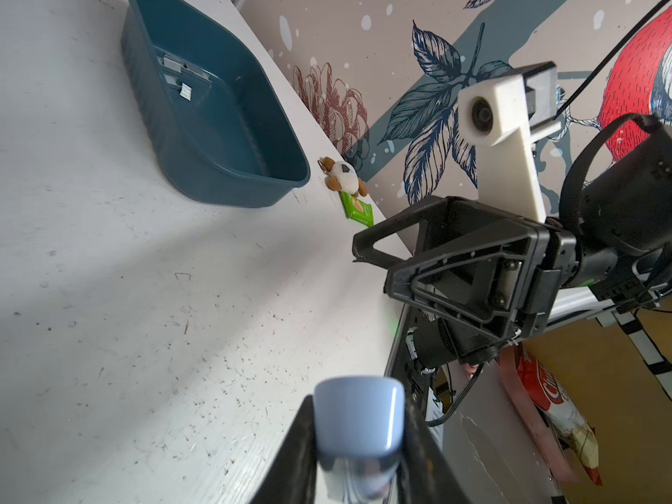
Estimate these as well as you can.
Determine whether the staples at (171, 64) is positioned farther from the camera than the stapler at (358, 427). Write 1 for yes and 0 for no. 1
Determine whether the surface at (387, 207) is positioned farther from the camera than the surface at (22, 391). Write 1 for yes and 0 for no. 1
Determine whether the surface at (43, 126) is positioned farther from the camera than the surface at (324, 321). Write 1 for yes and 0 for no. 0
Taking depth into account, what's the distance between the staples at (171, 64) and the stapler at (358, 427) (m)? That's roughly 0.450 meters.
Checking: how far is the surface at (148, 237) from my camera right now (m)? The camera is 0.253 meters from the surface at (148, 237).
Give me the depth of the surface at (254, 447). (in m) About 0.232 meters.
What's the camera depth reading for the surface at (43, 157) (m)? Close to 0.227 meters.
